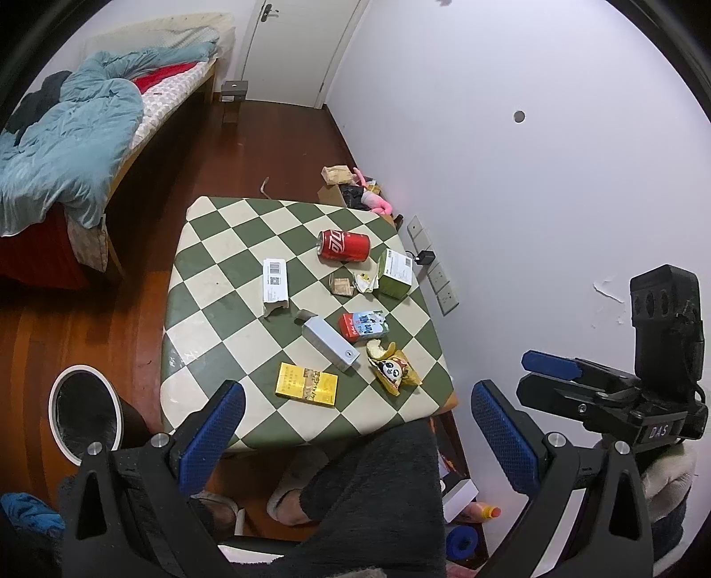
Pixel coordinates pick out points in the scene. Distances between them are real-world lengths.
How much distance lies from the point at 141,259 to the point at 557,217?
1433mm

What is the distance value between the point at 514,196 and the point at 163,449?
35.17 inches

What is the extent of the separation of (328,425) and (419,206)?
0.962 metres

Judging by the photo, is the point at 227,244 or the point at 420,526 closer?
the point at 420,526

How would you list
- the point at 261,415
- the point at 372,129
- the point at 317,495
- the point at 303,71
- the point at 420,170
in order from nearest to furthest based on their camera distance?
the point at 261,415 < the point at 317,495 < the point at 420,170 < the point at 372,129 < the point at 303,71

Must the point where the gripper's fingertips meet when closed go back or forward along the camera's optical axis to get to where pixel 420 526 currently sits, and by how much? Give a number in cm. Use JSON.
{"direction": "forward", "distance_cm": 15.5}

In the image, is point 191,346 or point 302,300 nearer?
point 191,346

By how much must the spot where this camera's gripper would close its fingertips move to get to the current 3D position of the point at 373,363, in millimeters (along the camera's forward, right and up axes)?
(357, 27, -76)

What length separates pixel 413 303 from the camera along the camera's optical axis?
639 millimetres

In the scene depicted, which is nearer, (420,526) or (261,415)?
(420,526)

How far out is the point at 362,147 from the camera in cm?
153.0

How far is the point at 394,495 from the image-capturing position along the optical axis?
0.349m

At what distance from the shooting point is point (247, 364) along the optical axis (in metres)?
0.424

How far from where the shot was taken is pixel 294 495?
1.885ft

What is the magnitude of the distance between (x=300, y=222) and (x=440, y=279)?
0.588m

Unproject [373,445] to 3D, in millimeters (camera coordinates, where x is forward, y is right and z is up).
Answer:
(457, 27, -267)

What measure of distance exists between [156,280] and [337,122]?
185.8 cm

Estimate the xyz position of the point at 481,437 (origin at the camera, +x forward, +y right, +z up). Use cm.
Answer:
(79.9, 42.7, -47.1)

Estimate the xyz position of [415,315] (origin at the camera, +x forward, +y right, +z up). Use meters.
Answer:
(0.622, 0.131, -0.030)

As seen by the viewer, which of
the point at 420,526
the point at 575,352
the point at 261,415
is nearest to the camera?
the point at 420,526

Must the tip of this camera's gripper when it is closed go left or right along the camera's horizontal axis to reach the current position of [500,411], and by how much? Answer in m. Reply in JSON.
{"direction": "right", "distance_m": 0.051}

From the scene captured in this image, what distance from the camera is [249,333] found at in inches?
17.87

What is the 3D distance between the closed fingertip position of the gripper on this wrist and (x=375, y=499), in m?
0.350

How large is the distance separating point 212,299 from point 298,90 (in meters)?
2.555

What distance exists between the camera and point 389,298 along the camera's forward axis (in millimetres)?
620

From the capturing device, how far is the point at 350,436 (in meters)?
0.432

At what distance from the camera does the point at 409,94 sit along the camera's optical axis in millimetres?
1060
